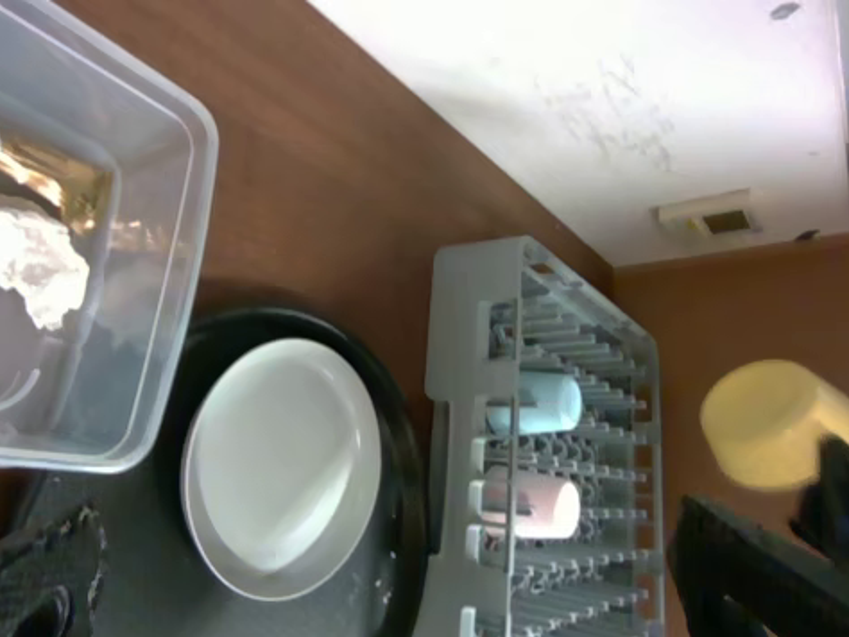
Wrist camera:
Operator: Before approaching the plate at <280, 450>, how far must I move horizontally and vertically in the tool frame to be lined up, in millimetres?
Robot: Left by 85 millimetres, then down by 211 millimetres.
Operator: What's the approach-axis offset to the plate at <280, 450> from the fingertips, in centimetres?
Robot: 28.6 centimetres.
